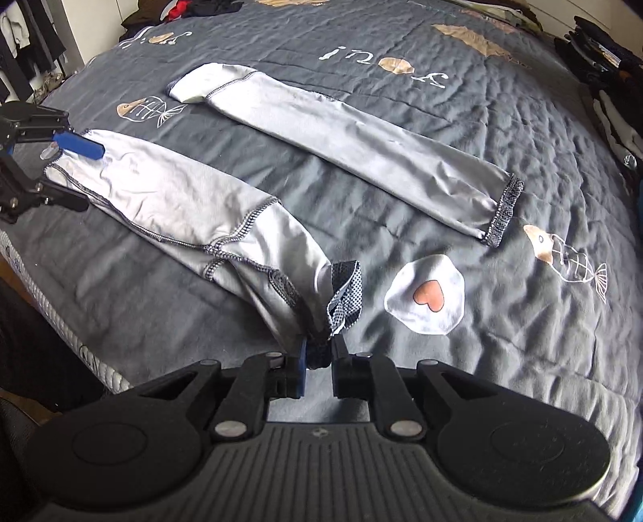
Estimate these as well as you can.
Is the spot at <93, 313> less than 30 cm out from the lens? Yep.
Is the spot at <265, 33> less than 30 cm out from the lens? Nope.
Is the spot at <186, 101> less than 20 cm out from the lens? Nope.
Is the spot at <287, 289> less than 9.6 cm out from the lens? Nope.
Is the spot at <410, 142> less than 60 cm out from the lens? Yep.
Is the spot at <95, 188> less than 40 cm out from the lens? Yep.
